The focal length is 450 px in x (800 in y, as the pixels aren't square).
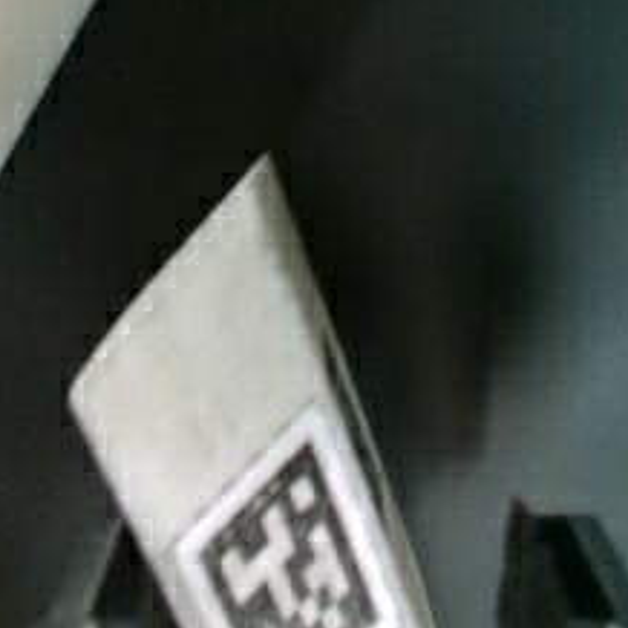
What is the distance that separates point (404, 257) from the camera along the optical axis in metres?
0.092

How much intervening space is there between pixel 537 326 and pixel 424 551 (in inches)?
1.45

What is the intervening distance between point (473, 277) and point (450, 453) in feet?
0.074

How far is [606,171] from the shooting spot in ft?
0.296

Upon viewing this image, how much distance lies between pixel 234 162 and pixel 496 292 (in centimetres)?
5.5

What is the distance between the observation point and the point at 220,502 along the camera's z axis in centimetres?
8.4

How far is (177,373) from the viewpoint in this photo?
3.15 inches

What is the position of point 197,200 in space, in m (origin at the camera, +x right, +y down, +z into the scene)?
(-0.023, -0.013, 0.089)

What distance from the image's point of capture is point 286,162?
8.8 centimetres

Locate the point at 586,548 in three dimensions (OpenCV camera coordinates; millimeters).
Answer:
(44, 21, 73)

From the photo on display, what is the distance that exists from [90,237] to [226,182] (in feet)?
0.089

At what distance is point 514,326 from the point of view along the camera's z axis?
0.095 meters

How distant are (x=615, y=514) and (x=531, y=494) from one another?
0.020 m

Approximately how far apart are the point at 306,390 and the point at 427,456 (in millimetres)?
34

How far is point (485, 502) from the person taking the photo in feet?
0.333

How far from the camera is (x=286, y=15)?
8.4 centimetres

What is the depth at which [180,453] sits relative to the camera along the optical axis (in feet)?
0.270

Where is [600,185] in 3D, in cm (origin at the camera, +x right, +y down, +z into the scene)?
(5.7, -1.4, 9.1)
